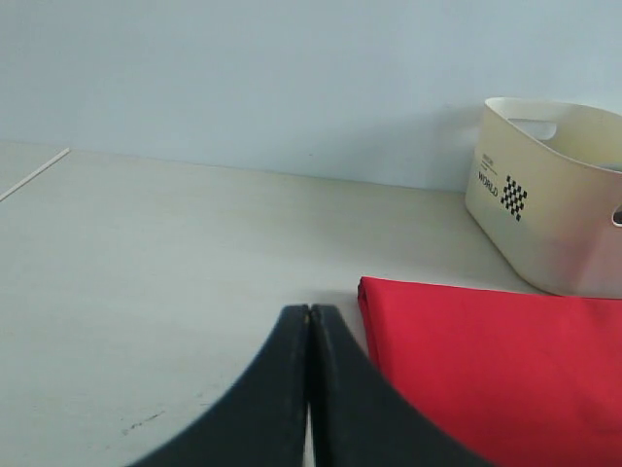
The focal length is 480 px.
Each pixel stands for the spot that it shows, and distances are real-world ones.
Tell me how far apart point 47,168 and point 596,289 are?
0.66m

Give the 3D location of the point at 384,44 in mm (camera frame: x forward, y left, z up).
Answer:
(592, -92, 207)

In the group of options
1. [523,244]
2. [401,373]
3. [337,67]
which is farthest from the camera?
[337,67]

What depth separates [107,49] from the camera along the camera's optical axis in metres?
0.61

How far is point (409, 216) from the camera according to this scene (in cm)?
61.8

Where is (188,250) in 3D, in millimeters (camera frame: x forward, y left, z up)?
(499, 127, -40)

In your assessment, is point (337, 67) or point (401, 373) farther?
point (337, 67)

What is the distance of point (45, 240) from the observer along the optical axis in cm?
48.8

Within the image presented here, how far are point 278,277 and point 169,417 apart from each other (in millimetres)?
178

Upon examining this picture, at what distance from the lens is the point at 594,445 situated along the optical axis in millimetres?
329

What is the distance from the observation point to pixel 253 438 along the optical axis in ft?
0.21

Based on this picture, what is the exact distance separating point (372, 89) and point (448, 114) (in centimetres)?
10.7

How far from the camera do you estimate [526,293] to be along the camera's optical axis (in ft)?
1.61

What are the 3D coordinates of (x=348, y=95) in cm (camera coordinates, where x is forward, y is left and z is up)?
(62.8, -5.1, 15.3)

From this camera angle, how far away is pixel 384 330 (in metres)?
0.39

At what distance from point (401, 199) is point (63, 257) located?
417 millimetres

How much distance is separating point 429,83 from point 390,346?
0.37 meters

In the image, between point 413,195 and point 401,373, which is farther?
point 413,195

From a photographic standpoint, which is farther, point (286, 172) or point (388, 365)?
point (286, 172)

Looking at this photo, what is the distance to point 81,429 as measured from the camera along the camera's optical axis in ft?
1.02

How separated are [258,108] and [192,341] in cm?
35.5

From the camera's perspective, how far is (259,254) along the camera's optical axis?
50.5 cm

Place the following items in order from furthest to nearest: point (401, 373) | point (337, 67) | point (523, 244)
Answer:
point (337, 67) > point (523, 244) > point (401, 373)
